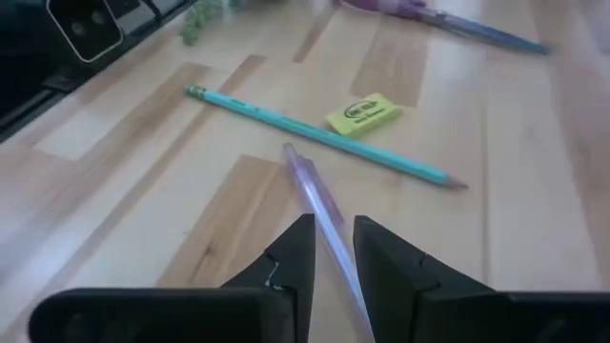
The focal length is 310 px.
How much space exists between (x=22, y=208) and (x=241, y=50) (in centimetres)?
18.0

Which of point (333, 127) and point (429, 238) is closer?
point (429, 238)

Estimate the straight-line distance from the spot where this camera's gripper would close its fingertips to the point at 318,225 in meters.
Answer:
0.042

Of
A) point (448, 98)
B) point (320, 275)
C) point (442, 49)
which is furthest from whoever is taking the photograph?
point (442, 49)

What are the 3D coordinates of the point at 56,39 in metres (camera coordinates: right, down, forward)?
(-0.166, -0.089, 0.203)

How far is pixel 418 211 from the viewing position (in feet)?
0.505

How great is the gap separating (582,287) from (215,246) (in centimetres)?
16.0

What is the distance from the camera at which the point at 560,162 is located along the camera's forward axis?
0.174 meters

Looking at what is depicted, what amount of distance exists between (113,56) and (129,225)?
163 millimetres

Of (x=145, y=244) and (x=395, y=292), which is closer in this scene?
(x=395, y=292)

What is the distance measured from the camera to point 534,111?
202 mm

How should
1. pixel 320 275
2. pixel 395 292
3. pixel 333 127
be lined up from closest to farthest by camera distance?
pixel 395 292
pixel 320 275
pixel 333 127

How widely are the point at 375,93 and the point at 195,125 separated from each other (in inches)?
4.71

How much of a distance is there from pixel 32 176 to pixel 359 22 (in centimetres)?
27.1

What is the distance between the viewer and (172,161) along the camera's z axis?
0.582ft

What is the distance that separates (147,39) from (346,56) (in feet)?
0.569

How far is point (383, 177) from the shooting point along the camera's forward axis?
0.168 metres

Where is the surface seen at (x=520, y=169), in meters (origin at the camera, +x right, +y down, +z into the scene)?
(0.120, -0.002, 0.171)

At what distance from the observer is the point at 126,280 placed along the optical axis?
13.4cm

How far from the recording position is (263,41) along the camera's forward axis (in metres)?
0.262

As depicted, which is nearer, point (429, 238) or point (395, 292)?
point (395, 292)

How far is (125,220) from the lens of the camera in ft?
0.502

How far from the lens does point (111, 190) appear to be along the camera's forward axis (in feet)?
0.542

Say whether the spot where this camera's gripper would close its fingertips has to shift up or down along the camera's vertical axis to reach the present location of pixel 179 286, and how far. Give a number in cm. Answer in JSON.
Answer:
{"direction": "down", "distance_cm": 3.0}

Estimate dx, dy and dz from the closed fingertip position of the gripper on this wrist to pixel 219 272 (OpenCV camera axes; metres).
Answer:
(-0.049, 0.025, 0.027)

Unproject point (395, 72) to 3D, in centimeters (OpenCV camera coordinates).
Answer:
(6.7, -7.5, 23.2)

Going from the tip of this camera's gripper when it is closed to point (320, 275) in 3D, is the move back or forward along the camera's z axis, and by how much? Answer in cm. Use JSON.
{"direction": "forward", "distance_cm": 2.5}
